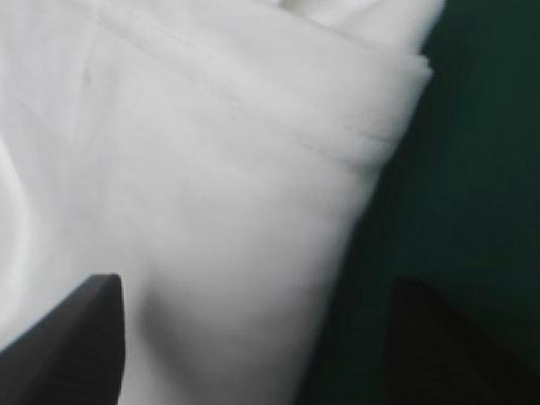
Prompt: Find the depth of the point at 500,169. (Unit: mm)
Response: 120 mm

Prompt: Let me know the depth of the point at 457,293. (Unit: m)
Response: 0.125 m

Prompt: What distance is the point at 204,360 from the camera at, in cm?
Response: 13.8 cm

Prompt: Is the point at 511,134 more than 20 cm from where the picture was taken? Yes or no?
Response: no

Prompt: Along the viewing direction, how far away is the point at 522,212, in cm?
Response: 11.8 cm

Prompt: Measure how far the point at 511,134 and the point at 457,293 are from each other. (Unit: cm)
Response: 3.3 cm

